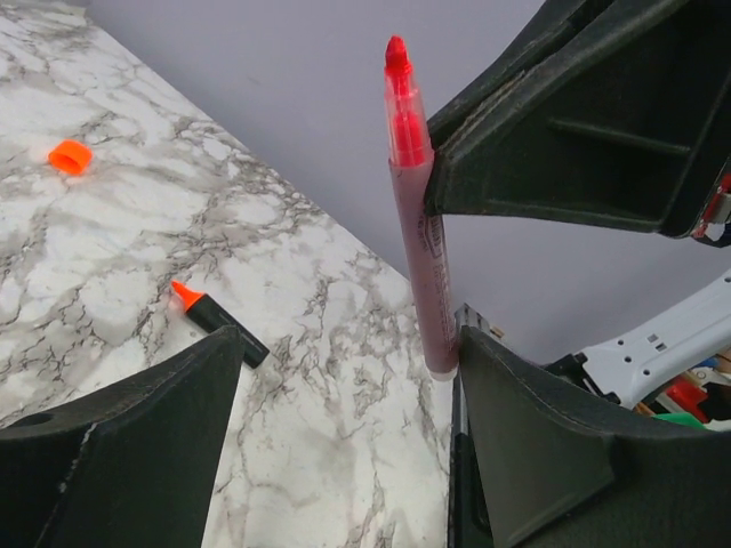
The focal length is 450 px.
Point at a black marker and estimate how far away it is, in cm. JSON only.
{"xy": [203, 311], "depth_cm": 36.4}
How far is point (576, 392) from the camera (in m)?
0.089
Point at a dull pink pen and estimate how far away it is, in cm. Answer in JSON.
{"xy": [412, 153], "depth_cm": 9.9}
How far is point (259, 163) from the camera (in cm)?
66.7
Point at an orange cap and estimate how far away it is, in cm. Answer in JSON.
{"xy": [70, 156], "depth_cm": 39.1}
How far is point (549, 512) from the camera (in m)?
0.074
